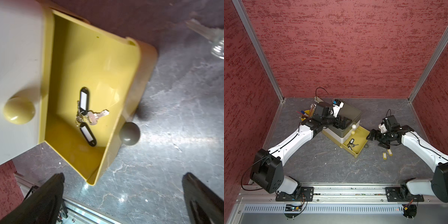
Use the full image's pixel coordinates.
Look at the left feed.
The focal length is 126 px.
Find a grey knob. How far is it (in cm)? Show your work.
Pixel: (128, 133)
Opposite edges: (119, 133), (140, 133)
Size in pixels = 140 − 119 = 21 px
Real size ≈ 2.7 cm
Distance from the camera = focal length × real size / size in pixels = 126 × 2.7 / 21 = 16.2 cm
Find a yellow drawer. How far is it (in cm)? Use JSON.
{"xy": [90, 64], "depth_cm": 20.0}
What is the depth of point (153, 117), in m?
0.179
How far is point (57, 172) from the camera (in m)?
0.383
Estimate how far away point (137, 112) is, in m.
0.190
